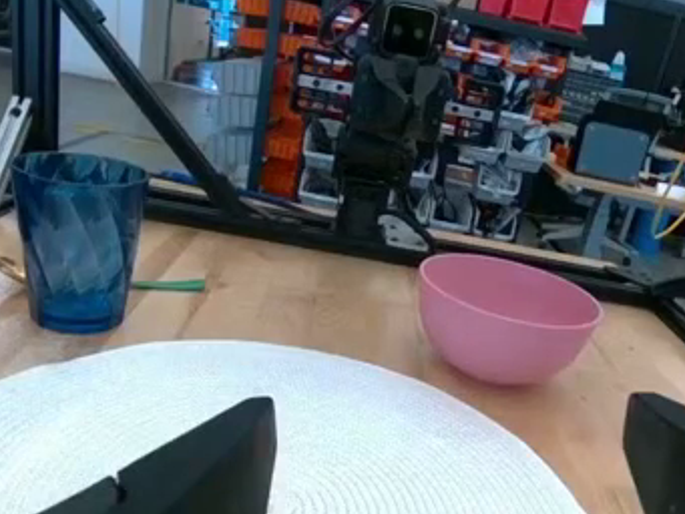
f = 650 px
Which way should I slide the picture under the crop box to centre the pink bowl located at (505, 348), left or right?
left

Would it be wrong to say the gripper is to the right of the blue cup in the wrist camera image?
no

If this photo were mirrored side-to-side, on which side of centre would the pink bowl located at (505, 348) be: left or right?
left

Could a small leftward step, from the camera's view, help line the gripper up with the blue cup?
yes

